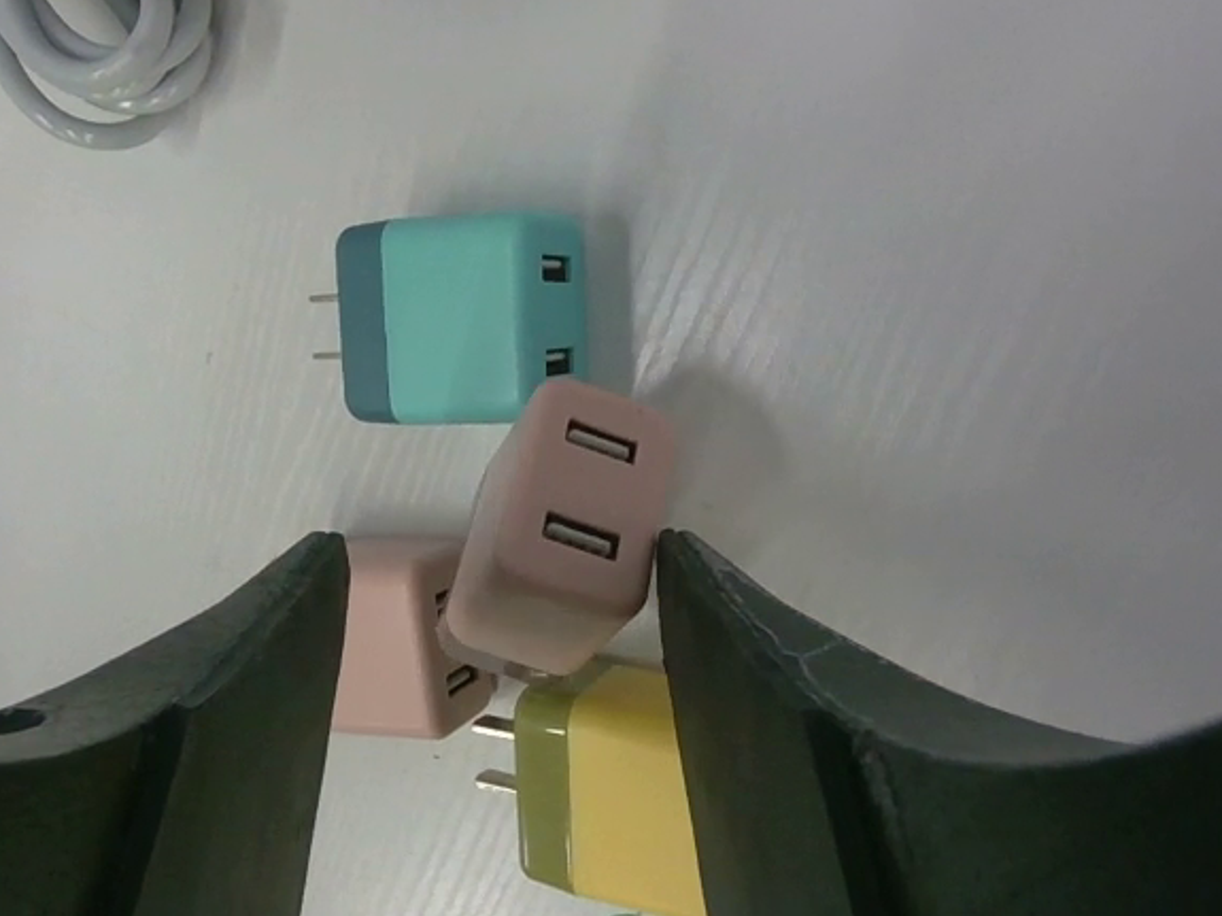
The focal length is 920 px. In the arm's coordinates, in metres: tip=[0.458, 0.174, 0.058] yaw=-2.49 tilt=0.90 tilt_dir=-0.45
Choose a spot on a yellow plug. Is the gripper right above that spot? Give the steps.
Yellow plug: pixel (596, 785)
Spot straight below the gripper: (497, 546)
Gap right in the picture ≈ 0.008 m
Gap up in the picture ≈ -0.049 m
Picture right, in the arm's axes = (cos(yaw), sin(yaw)) = (cos(-2.49), sin(-2.49)) = (-0.795, -0.606)
Picture up, in the arm's axes = (-sin(yaw), cos(yaw)) = (0.606, -0.795)
Move = gap right × picture right + gap up × picture up = 0.008 × (-0.795, -0.606) + (-0.049) × (0.606, -0.795) = (-0.036, 0.034) m
Target = tip + move = (0.458, 0.174) + (-0.036, 0.034) = (0.422, 0.208) m
Length of the move = √((-0.036)² + 0.034²) = 0.050 m
Lined up (within 0.02 m)? 0.050 ≥ 0.02, so no
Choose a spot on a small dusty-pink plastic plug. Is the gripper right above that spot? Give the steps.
Small dusty-pink plastic plug: pixel (415, 693)
Spot straight below the gripper: (497, 546)
Gap right in the picture ≈ -0.035 m
Gap up in the picture ≈ -0.041 m
Picture right, in the arm's axes = (cos(yaw), sin(yaw)) = (cos(-2.49), sin(-2.49)) = (-0.795, -0.606)
Picture up, in the arm's axes = (-sin(yaw), cos(yaw)) = (0.606, -0.795)
Move = gap right × picture right + gap up × picture up = -0.035 × (-0.795, -0.606) + (-0.041) × (0.606, -0.795) = (0.003, 0.054) m
Target = tip + move = (0.458, 0.174) + (0.003, 0.054) = (0.461, 0.228) m
Length of the move = √(0.003² + 0.054²) = 0.054 m
Lined up (within 0.02 m)? 0.054 ≥ 0.02, so no
